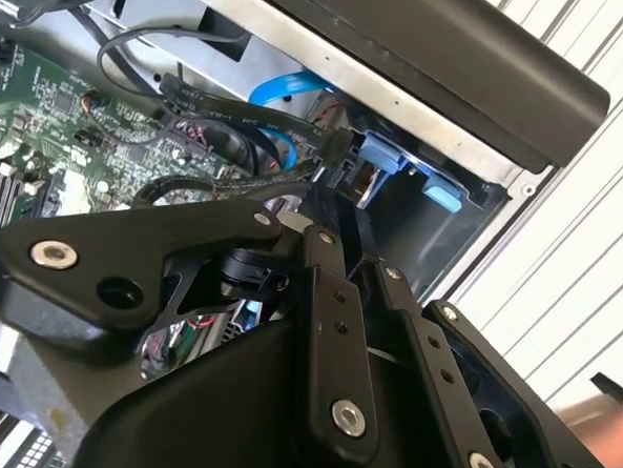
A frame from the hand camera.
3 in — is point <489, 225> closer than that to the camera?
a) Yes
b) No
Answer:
b
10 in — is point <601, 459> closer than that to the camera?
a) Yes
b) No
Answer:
b
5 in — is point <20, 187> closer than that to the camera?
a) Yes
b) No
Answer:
b
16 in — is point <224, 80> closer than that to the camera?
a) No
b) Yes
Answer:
b
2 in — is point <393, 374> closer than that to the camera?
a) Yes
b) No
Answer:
b
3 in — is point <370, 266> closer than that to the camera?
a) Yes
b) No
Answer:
b
